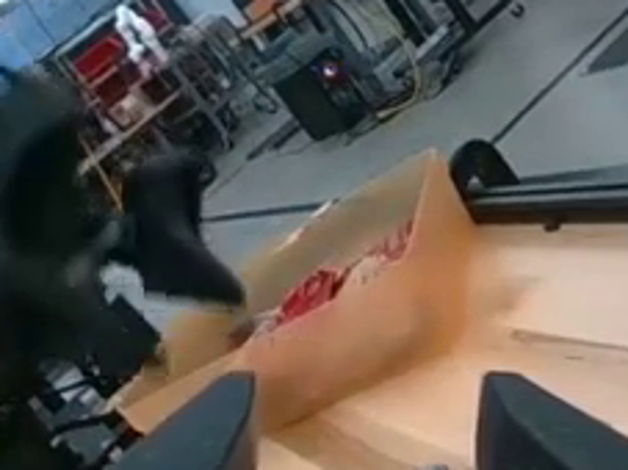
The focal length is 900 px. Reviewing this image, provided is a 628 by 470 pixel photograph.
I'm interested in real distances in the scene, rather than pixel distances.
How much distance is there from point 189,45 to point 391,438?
15.794 feet

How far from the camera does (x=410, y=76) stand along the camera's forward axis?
4.893m

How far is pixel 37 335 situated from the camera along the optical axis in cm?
40.1

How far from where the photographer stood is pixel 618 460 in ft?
0.263

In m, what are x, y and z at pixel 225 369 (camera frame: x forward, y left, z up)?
(0.615, 0.061, -0.093)

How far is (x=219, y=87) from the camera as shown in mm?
5194

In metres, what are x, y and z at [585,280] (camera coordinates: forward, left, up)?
(0.541, -0.161, -0.028)

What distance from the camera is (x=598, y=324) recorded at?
49.0cm

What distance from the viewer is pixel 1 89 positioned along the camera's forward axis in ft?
1.398

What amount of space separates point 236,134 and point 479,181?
14.992ft

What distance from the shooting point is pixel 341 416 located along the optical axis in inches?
23.06

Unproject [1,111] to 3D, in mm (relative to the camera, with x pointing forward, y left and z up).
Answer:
(418, 147, 58)

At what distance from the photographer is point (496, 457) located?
96 millimetres

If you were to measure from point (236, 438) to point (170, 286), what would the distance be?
359 mm

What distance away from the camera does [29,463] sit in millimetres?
749
